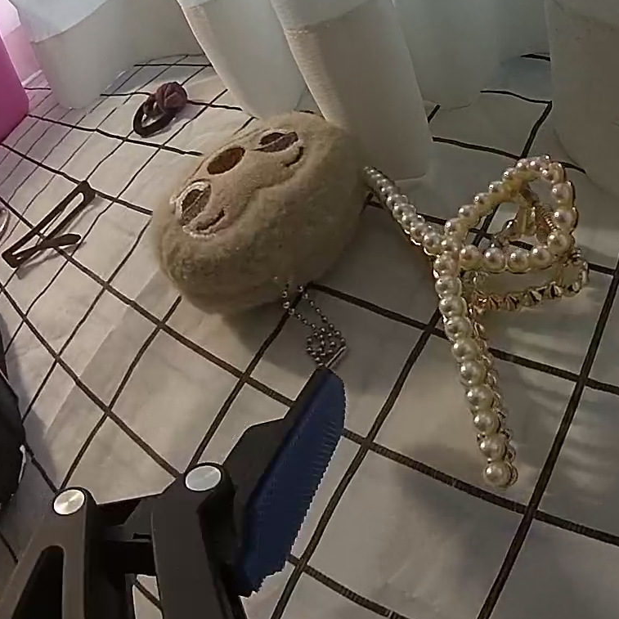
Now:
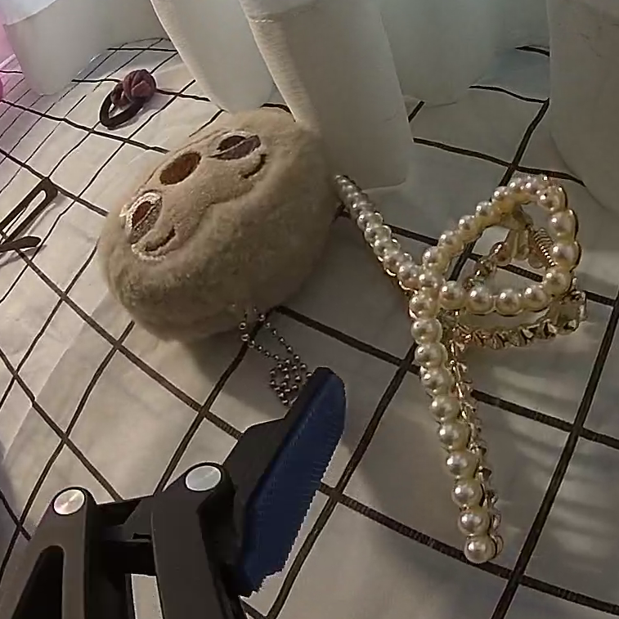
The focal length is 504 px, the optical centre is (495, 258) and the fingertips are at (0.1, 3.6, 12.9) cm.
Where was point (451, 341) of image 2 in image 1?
[470, 305]
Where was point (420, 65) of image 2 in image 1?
[435, 72]
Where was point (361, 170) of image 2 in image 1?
[387, 163]
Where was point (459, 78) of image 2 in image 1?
[471, 83]
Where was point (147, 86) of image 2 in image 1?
[179, 97]
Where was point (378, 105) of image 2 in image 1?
[401, 107]
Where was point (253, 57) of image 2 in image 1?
[285, 66]
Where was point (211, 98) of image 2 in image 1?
[242, 107]
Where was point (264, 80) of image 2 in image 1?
[295, 88]
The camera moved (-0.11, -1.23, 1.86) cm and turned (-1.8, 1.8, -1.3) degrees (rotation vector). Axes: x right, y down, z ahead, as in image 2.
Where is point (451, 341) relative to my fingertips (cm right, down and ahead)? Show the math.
In image 1: (470, 305)
Lens distortion: small
With the camera's turn undone = (470, 305) rotated by (1.8, -1.8, 1.3) degrees = (453, 288)
Parallax in y = 288 - 341 = -53 px
Pixels from centre = 288 - 258 = 30 px
Depth = (focal length · move down - pixels from centre · move ahead) / parallax = (504 · (-1.23) - 30 · 1.86) / (-53) = (-619.92 - 55.8) / (-53) = -675.72 / (-53) = 12.7 cm
Right of the camera = (x - centre x) · depth / focal length = (451 - 495) · 12.7 / 504 = -1.1 cm
Down from the camera = (y - centre y) · depth / focal length = (341 - 258) · 12.7 / 504 = 2.1 cm
Offset = (right, down, depth) - fingertips = (-1.1, 2.1, 12.7) - (0.1, 3.6, 12.9) = (-1.2, -1.5, -0.2) cm
Between the fingers? maybe
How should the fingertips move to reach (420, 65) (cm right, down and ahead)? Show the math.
In image 1: (435, 72)
Lens distortion: large, but it mostly cancels out here
With the camera's turn undone = (435, 72) rotated by (1.8, -1.8, 1.3) degrees = (423, 51)
Parallax in y = 51 - 65 = -14 px
Pixels from centre = 51 - 258 = -207 px
Depth = (focal length · move down - pixels from centre · move ahead) / parallax = (504 · (-1.23) - (-207) · 1.86) / (-14) = (-619.92 - (-385.02)) / (-14) = -234.9 / (-14) = 16.8 cm
Right of the camera ≈ -2.6 cm
Down from the camera ≈ -6.8 cm
Offset = (right, down, depth) - fingertips = (-2.6, -6.8, 16.8) - (0.1, 3.6, 12.9) = (-2.7, -10.4, 3.9) cm
Between the fingers? no
